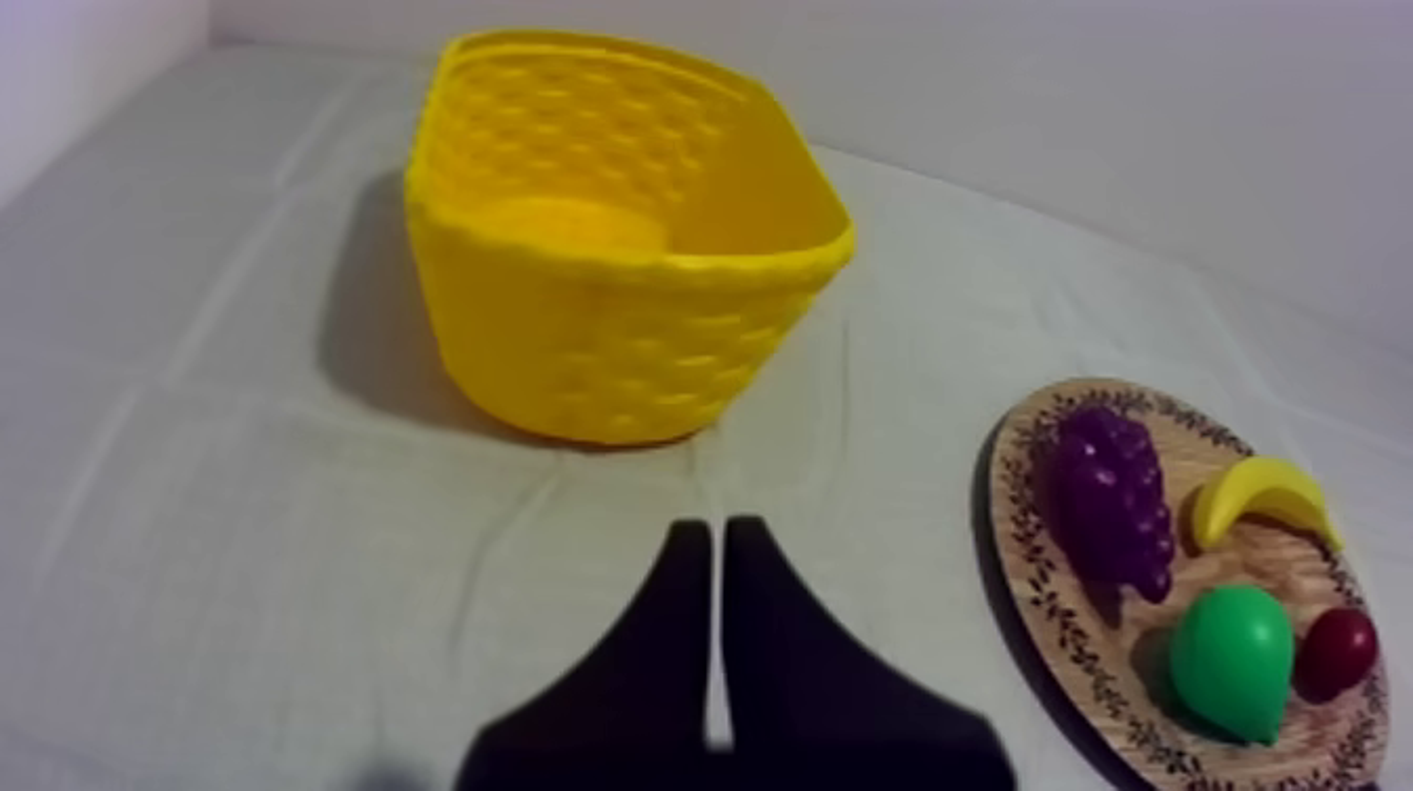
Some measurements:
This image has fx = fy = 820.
1. To pick up the yellow basket seen at (629,226), how wide is it across (metres)? Tell me briefly.
Just about 0.171 m.
2. Work out how far the yellow basket seen at (629,226) is from the camera's viewpoint. Give it in metres. Tell me briefly.
Its depth is about 0.515 m.
